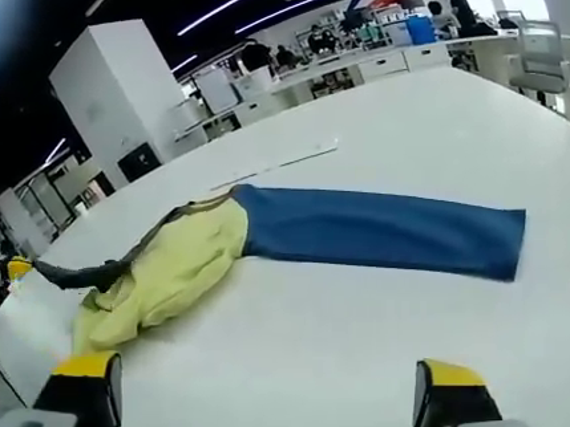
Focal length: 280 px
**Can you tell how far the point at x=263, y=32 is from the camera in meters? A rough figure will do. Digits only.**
5.2

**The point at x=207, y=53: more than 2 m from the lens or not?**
Yes

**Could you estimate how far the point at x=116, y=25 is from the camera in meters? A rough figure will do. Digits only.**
2.2

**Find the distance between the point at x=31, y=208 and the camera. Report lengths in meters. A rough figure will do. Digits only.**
4.0

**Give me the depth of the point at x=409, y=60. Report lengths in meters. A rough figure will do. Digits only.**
1.8

